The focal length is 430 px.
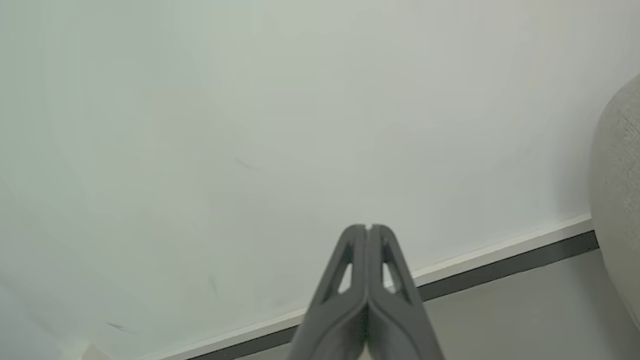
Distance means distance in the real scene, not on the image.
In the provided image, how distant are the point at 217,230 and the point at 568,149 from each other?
52.8 cm

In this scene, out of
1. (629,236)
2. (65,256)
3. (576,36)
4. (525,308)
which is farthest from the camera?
(65,256)

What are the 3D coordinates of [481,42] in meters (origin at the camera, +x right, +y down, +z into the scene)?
(0.189, -0.162, 0.480)

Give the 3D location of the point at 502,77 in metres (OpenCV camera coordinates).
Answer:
(0.222, -0.125, 0.499)

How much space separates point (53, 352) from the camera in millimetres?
926

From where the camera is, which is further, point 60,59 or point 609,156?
point 60,59

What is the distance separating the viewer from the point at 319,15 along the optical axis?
0.492 meters

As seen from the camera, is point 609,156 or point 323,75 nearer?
point 609,156

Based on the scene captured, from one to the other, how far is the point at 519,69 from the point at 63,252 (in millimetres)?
764

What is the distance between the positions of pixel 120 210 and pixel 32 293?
0.306 meters

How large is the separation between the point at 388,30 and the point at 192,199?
1.235ft

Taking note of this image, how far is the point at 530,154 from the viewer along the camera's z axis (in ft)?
1.807

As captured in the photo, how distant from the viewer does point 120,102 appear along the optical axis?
0.591 metres

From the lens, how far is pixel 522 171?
0.566m

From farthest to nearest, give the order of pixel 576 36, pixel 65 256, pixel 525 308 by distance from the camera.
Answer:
pixel 65 256 > pixel 525 308 > pixel 576 36

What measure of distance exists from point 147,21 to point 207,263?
38.5cm

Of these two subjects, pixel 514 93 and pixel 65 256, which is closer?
pixel 514 93

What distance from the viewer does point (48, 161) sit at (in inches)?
26.01

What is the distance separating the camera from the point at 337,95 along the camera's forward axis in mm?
541

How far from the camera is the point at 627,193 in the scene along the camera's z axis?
1.069 ft

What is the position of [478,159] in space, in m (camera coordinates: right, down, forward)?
(0.216, -0.028, 0.564)

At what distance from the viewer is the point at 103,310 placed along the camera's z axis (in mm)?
832

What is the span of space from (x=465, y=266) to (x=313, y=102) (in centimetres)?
35.7
